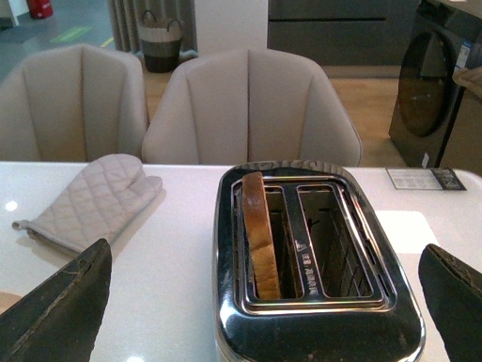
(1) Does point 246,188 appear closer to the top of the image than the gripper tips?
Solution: Yes.
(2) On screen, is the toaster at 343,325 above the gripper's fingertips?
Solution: No.
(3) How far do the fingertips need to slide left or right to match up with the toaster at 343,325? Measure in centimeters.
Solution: My estimate is 6.7 centimeters right.
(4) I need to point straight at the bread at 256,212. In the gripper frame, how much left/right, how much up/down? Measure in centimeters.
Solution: Go 0.9 centimeters right and 11.2 centimeters down.
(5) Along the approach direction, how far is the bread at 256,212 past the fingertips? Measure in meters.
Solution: Around 0.170 meters forward.
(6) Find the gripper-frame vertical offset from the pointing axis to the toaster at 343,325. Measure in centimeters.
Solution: Move 15.2 centimeters down.
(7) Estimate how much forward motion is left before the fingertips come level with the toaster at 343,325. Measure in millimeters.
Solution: About 93 millimeters along the axis.
